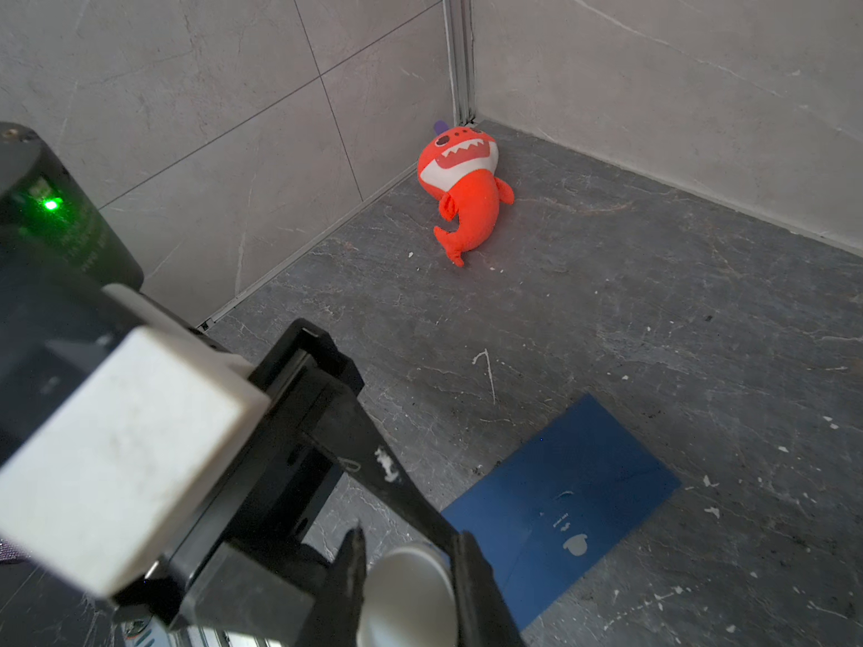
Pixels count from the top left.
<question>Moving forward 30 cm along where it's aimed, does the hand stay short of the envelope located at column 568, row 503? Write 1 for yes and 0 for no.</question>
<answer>0</answer>
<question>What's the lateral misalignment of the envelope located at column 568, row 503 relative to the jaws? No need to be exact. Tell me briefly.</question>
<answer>Should be 15 cm right.</answer>
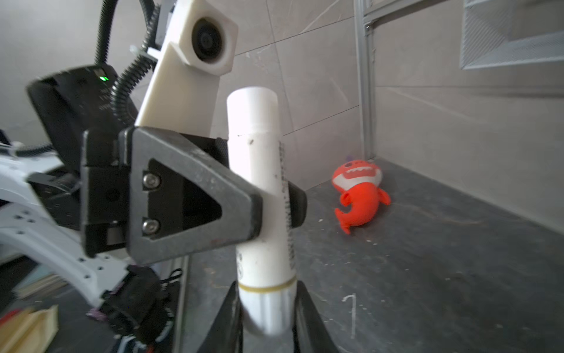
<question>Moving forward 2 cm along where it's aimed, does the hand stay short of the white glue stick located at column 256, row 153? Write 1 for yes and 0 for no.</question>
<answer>0</answer>
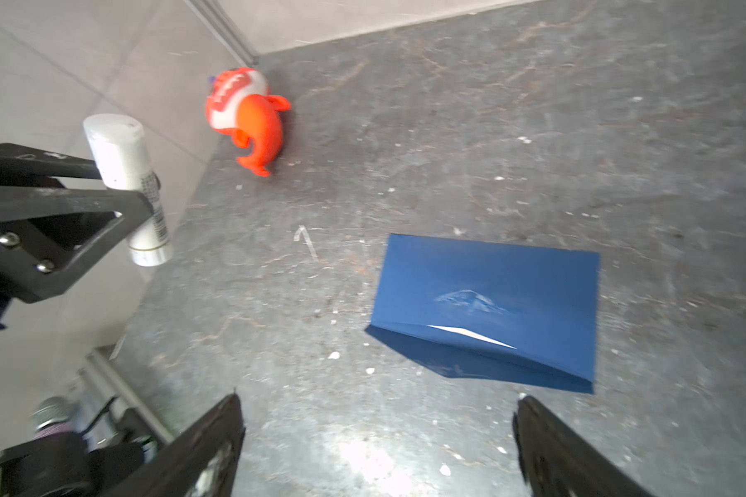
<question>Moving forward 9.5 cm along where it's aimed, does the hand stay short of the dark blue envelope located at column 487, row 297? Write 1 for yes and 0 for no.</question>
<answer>1</answer>
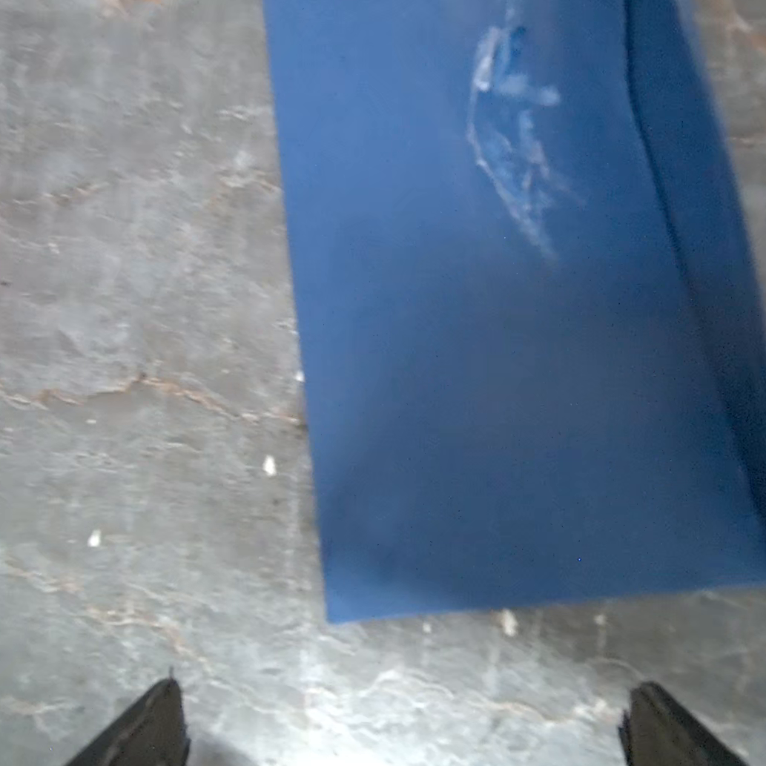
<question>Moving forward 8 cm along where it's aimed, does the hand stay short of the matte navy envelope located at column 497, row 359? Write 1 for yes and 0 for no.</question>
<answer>0</answer>
